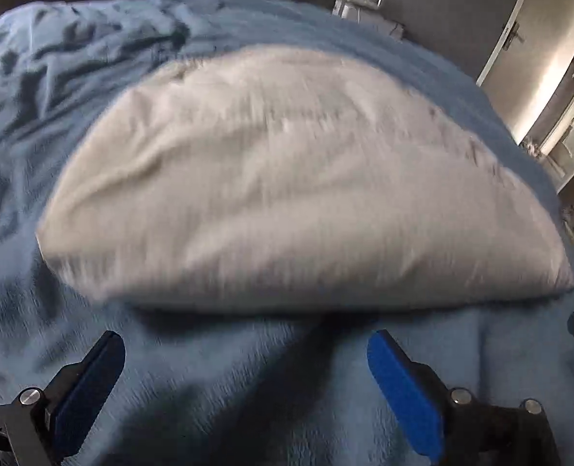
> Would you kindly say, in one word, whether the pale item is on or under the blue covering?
On
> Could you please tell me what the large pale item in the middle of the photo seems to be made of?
Soft fabric
> How far from the camera would you say the white folded garment seen at (295, 187) is?
16.7 cm
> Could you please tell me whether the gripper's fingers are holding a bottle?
No, they aren't.
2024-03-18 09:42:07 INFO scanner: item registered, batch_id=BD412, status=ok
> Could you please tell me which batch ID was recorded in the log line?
BD412
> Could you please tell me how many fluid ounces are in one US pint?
16 US fluid ounces
